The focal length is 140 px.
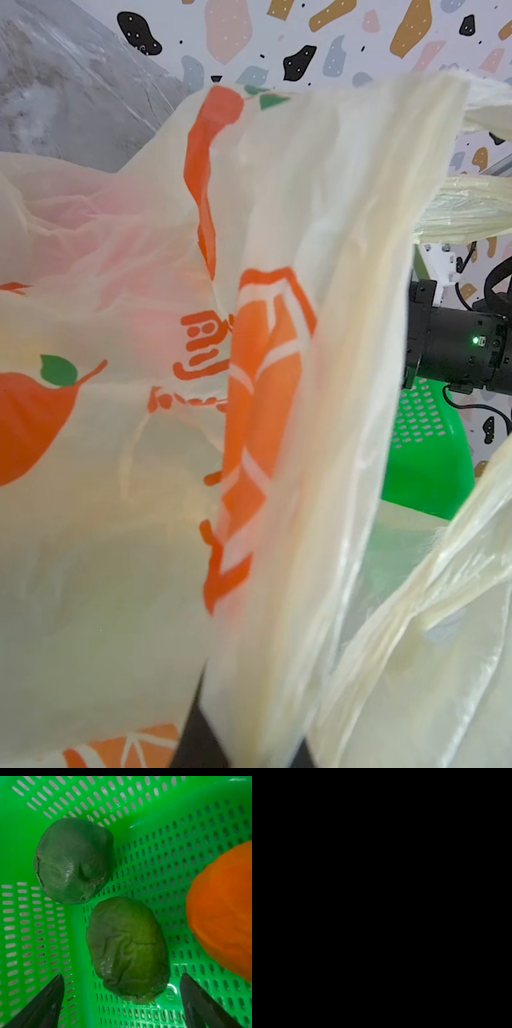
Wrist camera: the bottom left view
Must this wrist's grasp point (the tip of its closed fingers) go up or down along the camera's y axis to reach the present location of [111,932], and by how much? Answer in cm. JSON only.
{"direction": "up", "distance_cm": 3.1}

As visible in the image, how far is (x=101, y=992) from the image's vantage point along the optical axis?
0.511 feet

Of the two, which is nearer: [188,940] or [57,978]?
[57,978]

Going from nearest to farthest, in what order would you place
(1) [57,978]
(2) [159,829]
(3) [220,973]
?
(1) [57,978] → (3) [220,973] → (2) [159,829]

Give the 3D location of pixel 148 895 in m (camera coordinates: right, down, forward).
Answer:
(0.021, -0.006, 0.135)

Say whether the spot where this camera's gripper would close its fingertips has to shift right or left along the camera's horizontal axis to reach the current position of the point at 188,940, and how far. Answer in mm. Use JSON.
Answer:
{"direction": "right", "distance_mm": 56}

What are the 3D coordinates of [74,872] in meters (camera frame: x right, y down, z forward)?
(-0.040, -0.021, 0.109)

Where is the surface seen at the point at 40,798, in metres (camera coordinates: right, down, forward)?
(-0.070, -0.079, 0.113)

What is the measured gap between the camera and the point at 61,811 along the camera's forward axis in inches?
4.91

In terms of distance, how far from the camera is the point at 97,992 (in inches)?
6.22

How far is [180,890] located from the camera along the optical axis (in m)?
0.123

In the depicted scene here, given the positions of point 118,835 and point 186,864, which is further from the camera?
point 118,835

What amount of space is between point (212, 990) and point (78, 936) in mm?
138

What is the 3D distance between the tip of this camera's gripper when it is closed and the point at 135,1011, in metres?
0.068

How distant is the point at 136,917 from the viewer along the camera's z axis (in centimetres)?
9.4

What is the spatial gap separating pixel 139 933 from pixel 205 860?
0.079m

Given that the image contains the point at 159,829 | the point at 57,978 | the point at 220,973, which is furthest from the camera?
the point at 159,829

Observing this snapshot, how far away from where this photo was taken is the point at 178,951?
122 mm

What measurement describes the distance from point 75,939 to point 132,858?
0.109 meters

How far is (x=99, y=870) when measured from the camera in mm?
116

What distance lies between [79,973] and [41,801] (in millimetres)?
166

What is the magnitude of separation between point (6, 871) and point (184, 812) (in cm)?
16.8

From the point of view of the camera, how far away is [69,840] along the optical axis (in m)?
0.106

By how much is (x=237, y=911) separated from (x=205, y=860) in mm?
62

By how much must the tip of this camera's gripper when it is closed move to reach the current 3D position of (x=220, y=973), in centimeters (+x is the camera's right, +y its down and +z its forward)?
(7.5, 0.1, 1.4)

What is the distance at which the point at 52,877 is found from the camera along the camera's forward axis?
0.115 m

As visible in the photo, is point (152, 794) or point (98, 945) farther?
point (152, 794)
